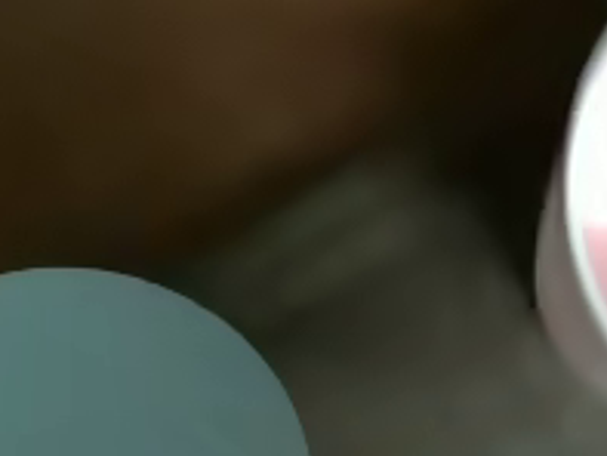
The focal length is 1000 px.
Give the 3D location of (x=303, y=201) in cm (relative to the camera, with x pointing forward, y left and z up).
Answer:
(22.0, 0.0, 0.6)

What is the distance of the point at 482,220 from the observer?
0.717 feet

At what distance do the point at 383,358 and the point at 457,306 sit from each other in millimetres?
20

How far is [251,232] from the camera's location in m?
0.22

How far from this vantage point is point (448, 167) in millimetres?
221

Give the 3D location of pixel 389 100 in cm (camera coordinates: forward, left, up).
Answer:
(22.7, -2.0, 2.9)

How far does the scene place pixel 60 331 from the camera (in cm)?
10.4

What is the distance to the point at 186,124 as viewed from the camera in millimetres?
229

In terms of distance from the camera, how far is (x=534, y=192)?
21.9 cm

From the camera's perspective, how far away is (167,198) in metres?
0.23

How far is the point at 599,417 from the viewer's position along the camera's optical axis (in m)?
0.21

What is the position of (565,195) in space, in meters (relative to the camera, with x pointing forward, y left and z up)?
(0.134, -0.035, 0.004)

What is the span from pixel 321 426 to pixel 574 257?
0.10 m

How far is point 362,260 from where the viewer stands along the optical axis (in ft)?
0.72

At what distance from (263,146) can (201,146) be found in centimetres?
1.4
